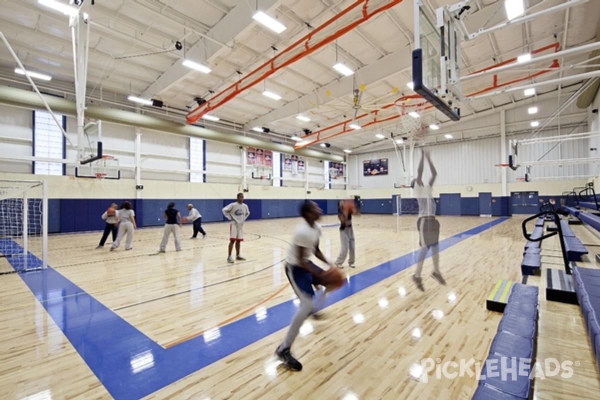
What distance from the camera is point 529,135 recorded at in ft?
67.2

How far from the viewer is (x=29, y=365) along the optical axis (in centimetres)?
272

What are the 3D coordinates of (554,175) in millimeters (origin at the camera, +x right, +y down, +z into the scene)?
(17597, -1713, 20078)

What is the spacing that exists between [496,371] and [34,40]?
50.1 feet

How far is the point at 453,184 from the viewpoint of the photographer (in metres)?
24.4

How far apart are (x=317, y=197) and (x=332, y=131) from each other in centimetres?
724

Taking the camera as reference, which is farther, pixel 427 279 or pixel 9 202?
pixel 9 202

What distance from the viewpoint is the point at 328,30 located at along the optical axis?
10.2 meters

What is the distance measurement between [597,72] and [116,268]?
9.22 m

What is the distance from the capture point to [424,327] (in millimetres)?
3381

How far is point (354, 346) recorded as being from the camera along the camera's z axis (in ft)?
9.80

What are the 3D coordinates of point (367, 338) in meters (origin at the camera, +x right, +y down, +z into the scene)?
(0.73, 1.50, 3.15)

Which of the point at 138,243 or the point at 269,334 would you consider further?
the point at 138,243

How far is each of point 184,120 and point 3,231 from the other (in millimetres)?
10305

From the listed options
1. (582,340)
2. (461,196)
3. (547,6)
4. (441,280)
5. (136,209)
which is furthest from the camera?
(461,196)

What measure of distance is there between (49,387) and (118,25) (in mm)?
11269

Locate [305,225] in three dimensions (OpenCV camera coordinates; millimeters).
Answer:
(53, 237, 2668)

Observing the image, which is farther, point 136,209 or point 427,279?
point 136,209

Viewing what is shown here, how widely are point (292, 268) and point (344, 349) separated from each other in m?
1.03

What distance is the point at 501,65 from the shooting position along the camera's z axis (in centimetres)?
1250

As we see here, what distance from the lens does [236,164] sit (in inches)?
838

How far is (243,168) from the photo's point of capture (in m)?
21.5

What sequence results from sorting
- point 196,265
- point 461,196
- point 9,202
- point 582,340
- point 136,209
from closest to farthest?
point 582,340
point 196,265
point 9,202
point 136,209
point 461,196
